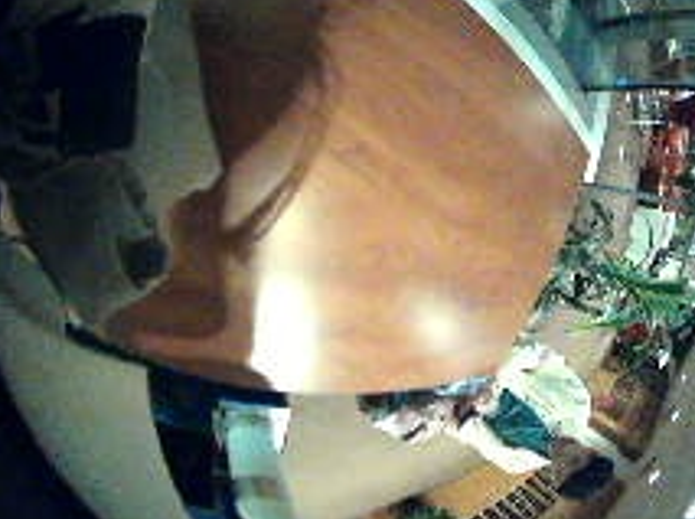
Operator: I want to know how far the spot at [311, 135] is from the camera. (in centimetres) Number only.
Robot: 23.0
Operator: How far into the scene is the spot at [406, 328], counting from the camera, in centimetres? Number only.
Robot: 37.2
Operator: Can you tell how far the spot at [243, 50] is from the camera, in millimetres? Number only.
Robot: 178
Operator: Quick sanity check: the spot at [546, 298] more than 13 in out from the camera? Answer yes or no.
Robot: yes
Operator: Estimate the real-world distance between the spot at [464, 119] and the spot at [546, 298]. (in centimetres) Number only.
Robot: 83.4
